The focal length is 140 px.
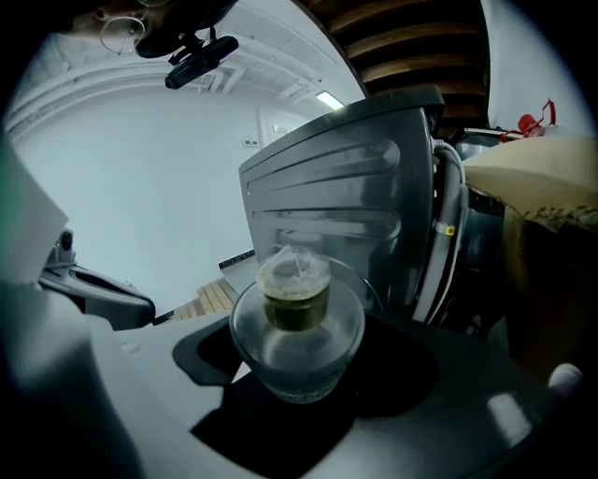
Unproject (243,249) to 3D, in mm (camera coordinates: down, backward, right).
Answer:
(155, -1807, -745)

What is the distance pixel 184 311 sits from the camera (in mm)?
1162

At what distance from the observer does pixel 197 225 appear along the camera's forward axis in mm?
1361

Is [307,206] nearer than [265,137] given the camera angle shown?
Yes

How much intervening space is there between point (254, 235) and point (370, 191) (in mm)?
404

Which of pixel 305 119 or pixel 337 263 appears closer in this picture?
pixel 337 263

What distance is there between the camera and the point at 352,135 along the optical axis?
0.17m

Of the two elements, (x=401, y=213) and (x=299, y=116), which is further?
(x=299, y=116)

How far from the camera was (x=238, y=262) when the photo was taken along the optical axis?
1755mm

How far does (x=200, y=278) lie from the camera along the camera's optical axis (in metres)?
1.43

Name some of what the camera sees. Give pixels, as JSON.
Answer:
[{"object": "olive-gold cap", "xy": [296, 319]}]

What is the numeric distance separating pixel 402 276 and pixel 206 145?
77.58 inches

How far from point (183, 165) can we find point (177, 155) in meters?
0.12

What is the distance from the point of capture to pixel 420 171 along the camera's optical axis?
129 millimetres

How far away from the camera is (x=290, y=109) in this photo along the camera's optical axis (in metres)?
1.97

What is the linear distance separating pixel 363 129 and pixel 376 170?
6.2 cm

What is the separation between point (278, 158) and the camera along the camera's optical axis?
0.29 metres

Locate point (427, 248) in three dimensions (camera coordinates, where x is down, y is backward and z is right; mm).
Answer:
(14, -149, 172)
